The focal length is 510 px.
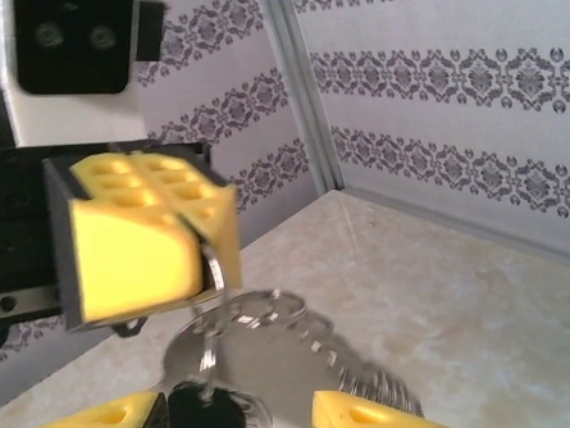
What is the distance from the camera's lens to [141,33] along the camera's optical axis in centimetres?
18.5

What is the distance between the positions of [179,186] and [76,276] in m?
0.040

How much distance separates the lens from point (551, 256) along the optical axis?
637 mm

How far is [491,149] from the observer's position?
25.81 inches

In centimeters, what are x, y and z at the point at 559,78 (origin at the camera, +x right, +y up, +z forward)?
(27.8, 13.8, 54.2)

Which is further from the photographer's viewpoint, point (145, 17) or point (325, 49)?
point (325, 49)

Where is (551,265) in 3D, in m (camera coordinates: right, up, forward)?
(0.307, -0.061, 0.610)

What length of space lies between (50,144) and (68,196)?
57 mm

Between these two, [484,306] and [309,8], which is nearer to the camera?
[484,306]

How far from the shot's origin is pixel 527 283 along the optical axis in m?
0.598

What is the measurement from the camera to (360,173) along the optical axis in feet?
2.964

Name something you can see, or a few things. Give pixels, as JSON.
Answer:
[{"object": "keyring", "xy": [209, 355]}]

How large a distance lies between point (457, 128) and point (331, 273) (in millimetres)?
255

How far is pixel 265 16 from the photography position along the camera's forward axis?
0.815 metres

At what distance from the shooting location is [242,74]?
82.5 centimetres

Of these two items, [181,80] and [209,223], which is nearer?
[209,223]

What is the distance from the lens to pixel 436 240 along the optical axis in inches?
28.22

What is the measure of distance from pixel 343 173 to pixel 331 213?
117mm
